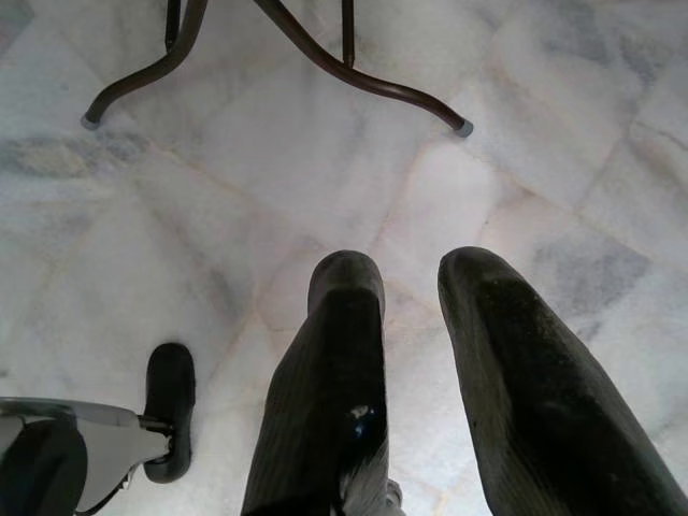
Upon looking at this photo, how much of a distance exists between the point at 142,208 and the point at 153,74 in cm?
20.4

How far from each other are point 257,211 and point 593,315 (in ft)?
1.821

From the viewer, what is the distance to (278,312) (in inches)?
26.27

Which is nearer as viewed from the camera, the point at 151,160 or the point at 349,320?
the point at 349,320

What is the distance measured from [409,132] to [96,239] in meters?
0.537

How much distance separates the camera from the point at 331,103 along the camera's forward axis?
73.9 centimetres

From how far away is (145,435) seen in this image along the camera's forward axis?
1.568 feet

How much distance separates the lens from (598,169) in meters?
0.722

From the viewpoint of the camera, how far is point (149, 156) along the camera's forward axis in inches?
28.05

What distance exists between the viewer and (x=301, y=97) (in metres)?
0.739

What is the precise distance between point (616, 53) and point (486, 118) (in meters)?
0.283

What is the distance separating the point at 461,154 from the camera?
2.375 feet

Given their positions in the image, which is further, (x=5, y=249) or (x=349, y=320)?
(x=5, y=249)

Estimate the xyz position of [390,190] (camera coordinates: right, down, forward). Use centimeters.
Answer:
(7.7, -10.4, 71.0)

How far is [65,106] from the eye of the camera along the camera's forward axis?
72.5cm

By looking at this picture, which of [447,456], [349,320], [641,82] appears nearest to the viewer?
[349,320]

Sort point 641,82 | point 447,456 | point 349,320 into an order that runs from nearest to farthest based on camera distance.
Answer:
point 349,320
point 447,456
point 641,82

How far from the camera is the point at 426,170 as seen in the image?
0.718 meters

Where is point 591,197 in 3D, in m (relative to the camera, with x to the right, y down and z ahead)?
(0.409, -0.094, 0.711)

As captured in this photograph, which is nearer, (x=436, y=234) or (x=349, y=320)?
(x=349, y=320)

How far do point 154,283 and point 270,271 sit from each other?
18.1cm

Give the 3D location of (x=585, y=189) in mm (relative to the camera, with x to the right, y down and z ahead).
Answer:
(400, -107, 714)

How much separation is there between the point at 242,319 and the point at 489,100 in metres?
0.554
